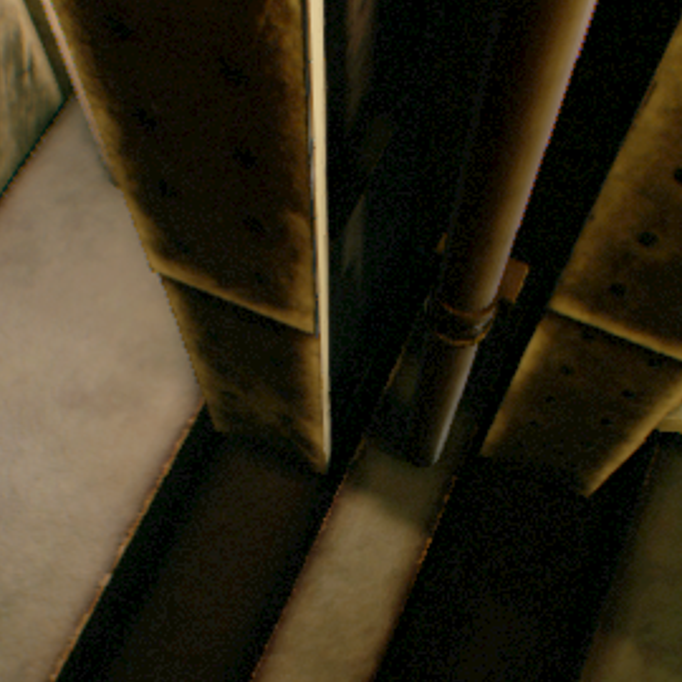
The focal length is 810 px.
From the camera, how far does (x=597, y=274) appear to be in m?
2.83

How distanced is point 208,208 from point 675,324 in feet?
5.36

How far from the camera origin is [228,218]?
265 cm

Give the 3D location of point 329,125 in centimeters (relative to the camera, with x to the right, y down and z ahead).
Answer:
(-2, -66, 282)

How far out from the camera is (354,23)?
2.72 m

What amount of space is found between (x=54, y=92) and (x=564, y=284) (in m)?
3.69

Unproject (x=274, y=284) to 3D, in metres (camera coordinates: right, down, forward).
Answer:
(-0.22, -0.16, 2.86)

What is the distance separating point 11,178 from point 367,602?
3.32 meters

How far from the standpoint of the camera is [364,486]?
4026 mm

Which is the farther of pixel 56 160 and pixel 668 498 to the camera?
pixel 56 160

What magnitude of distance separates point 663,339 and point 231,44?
5.96 feet

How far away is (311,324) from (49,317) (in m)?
2.08

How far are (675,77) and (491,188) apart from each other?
51 cm

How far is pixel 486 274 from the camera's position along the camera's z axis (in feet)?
8.48

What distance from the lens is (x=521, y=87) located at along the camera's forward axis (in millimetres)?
1952

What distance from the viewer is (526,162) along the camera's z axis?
2.16 m

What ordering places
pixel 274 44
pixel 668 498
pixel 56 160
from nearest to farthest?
pixel 274 44, pixel 668 498, pixel 56 160

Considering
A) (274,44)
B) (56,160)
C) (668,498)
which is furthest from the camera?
(56,160)

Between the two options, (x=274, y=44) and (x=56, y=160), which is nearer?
(x=274, y=44)

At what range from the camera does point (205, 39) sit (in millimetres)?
2067

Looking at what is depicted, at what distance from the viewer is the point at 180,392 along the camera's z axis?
4287mm

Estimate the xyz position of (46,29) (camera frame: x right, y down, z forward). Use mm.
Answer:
(-1592, -1629, 5036)
